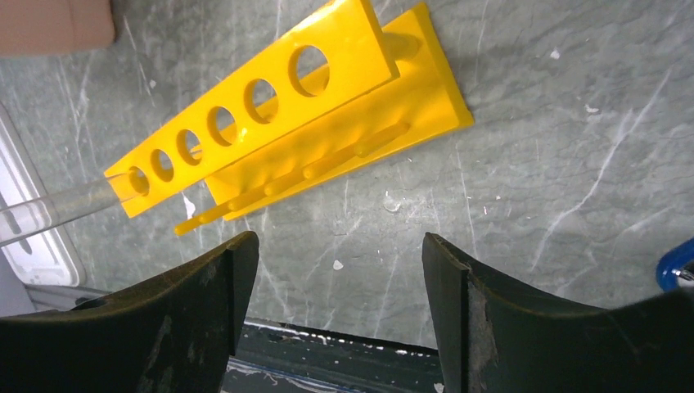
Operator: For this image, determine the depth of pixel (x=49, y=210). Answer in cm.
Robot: about 21 cm
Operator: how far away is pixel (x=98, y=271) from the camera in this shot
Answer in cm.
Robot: about 52 cm
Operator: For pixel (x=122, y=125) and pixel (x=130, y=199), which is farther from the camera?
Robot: pixel (x=122, y=125)
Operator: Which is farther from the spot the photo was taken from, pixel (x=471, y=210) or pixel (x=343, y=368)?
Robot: pixel (x=343, y=368)
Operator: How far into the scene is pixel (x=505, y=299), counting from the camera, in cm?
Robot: about 7 cm
